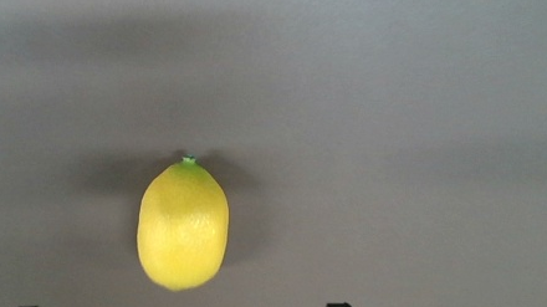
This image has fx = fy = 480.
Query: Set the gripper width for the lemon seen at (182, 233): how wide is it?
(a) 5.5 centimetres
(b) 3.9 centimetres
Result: a
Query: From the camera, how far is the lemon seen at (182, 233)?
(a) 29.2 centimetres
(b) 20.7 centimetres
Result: a
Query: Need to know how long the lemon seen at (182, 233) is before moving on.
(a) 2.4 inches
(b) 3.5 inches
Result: b
